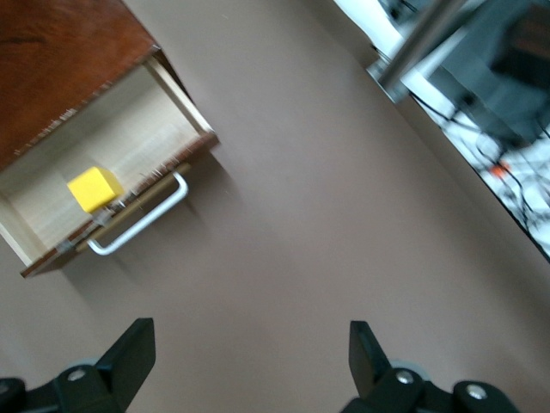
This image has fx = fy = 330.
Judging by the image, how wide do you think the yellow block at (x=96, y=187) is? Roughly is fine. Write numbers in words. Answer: Two inches
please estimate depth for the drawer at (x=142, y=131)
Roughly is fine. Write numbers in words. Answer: Twenty inches
